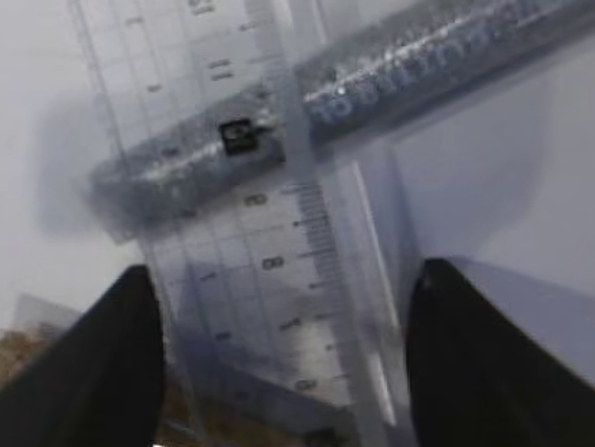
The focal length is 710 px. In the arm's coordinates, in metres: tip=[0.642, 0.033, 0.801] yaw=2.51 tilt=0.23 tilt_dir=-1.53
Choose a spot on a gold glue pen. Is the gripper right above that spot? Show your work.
Gold glue pen: pixel (187, 439)
Going straight down, the gripper lands at: (282, 284)
Gap right in the image ≈ -0.016 m
Gap up in the image ≈ -0.024 m
Image right, in the arm's axes = (cos(yaw), sin(yaw)) = (cos(2.51), sin(2.51)) = (-0.807, 0.590)
Image up, in the arm's axes = (-sin(yaw), cos(yaw)) = (-0.590, -0.807)
Move = gap right × image right + gap up × image up = -0.016 × (-0.807, 0.590) + (-0.024) × (-0.590, -0.807) = (0.027, 0.010) m
Goal = tip + move = (0.642, 0.033) + (0.027, 0.010) = (0.669, 0.043) m
Distance to move = √(0.027² + 0.010²) = 0.029 m
Lined up (within 0.02 m)? 0.029 ≥ 0.02, so no
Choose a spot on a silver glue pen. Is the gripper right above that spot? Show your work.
Silver glue pen: pixel (474, 18)
Going straight down, the gripper lands at: (282, 284)
Gap right in the image ≈ 0.028 m
Gap up in the image ≈ 0.046 m
Image right, in the arm's axes = (cos(yaw), sin(yaw)) = (cos(2.51), sin(2.51)) = (-0.807, 0.590)
Image up, in the arm's axes = (-sin(yaw), cos(yaw)) = (-0.590, -0.807)
Move = gap right × image right + gap up × image up = 0.028 × (-0.807, 0.590) + 0.046 × (-0.590, -0.807) = (-0.050, -0.021) m
Goal = tip + move = (0.642, 0.033) + (-0.050, -0.021) = (0.592, 0.012) m
Distance to move = √((-0.050)² + (-0.021)²) = 0.054 m
Lined up (within 0.02 m)? 0.054 ≥ 0.02, so no
